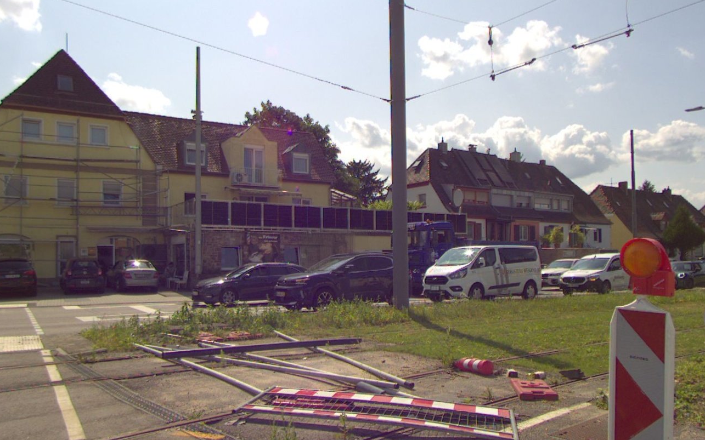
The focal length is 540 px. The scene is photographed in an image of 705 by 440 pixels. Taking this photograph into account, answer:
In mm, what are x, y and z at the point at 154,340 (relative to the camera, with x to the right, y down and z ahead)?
(-3364, 1969, 8859)

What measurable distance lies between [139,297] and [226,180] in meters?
13.0

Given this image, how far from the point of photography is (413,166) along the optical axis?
4771 centimetres

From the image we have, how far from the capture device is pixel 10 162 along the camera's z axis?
25338 mm

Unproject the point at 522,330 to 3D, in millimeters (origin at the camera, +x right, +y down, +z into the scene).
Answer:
(3413, 2148, 11184)

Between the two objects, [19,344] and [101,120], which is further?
[101,120]

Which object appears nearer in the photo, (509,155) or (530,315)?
(530,315)

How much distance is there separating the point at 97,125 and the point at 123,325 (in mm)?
21900

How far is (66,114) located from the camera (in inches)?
1077

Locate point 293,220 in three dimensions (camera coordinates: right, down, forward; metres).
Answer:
(-3.19, 0.04, 28.79)

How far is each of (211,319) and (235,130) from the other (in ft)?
83.5

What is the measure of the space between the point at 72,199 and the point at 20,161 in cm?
300

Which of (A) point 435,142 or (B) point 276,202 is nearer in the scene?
(B) point 276,202

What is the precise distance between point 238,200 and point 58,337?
18177mm

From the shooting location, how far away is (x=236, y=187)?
31.3 meters

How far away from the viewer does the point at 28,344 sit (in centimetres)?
839

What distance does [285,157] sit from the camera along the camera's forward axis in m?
35.0

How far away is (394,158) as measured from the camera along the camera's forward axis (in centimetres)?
1482

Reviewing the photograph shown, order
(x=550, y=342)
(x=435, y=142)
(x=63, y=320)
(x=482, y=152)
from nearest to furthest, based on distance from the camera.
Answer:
(x=550, y=342) → (x=63, y=320) → (x=435, y=142) → (x=482, y=152)

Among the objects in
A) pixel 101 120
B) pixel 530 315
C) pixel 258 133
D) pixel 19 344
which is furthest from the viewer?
pixel 258 133

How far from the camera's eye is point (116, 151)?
28.6 m

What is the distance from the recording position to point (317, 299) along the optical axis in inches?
536

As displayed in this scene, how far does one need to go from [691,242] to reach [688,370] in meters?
64.9
